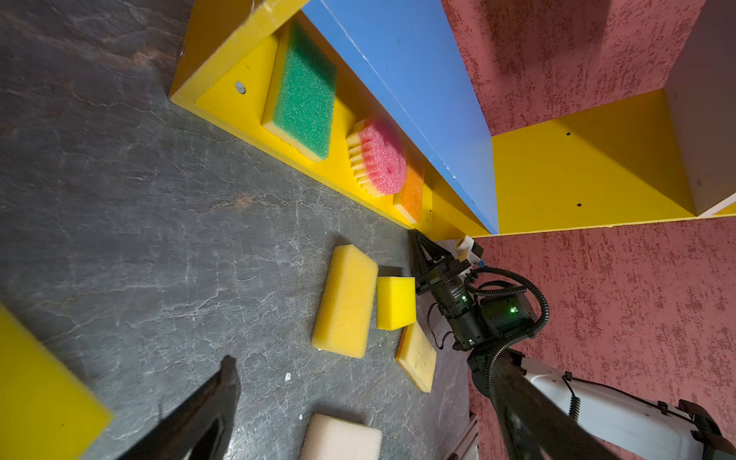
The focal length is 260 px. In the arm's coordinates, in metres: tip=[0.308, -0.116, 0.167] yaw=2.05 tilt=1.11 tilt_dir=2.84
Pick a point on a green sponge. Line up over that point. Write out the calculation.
Green sponge: pixel (300, 101)
Where the gripper would land: (178, 337)
Offset right in the picture ~ 0.064 m
Offset up in the picture ~ 0.201 m
Picture right, in the arm's axes = (cos(yaw), sin(yaw)) = (cos(2.05), sin(2.05)) = (-0.461, 0.887)
Picture up, in the arm's axes = (-sin(yaw), cos(yaw)) = (-0.887, -0.461)
Move = offset right * picture right + offset up * picture up = 0.064 * (-0.461, 0.887) + 0.201 * (-0.887, -0.461) = (-0.208, -0.036) m
Target = tip + move = (0.308, -0.116) + (-0.208, -0.036) = (0.100, -0.152) m
Distance to move = sqrt((-0.208)**2 + (-0.036)**2) = 0.211 m
Already lined up (within 0.02 m)? 0.211 >= 0.02, so no
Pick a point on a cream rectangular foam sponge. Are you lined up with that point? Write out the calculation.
Cream rectangular foam sponge: pixel (335, 439)
Where the gripper would land: (178, 337)
Offset right in the picture ~ 0.144 m
Offset up in the picture ~ -0.107 m
Picture right, in the arm's axes = (cos(yaw), sin(yaw)) = (cos(2.05), sin(2.05)) = (-0.461, 0.887)
Picture up, in the arm's axes = (-sin(yaw), cos(yaw)) = (-0.887, -0.461)
Move = offset right * picture right + offset up * picture up = 0.144 * (-0.461, 0.887) + (-0.107) * (-0.887, -0.461) = (0.029, 0.177) m
Target = tip + move = (0.308, -0.116) + (0.029, 0.177) = (0.337, 0.061) m
Distance to move = sqrt(0.029**2 + 0.177**2) = 0.179 m
Lined up (within 0.02 m)? 0.179 >= 0.02, so no
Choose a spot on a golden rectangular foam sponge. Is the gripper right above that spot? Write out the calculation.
Golden rectangular foam sponge: pixel (346, 305)
Where the gripper would land: (178, 337)
Offset right in the picture ~ 0.154 m
Offset up in the picture ~ 0.014 m
Picture right, in the arm's axes = (cos(yaw), sin(yaw)) = (cos(2.05), sin(2.05)) = (-0.461, 0.887)
Picture up, in the arm's axes = (-sin(yaw), cos(yaw)) = (-0.887, -0.461)
Move = offset right * picture right + offset up * picture up = 0.154 * (-0.461, 0.887) + 0.014 * (-0.887, -0.461) = (-0.083, 0.130) m
Target = tip + move = (0.308, -0.116) + (-0.083, 0.130) = (0.225, 0.014) m
Distance to move = sqrt((-0.083)**2 + 0.130**2) = 0.154 m
Lined up (within 0.02 m)? 0.154 >= 0.02, so no
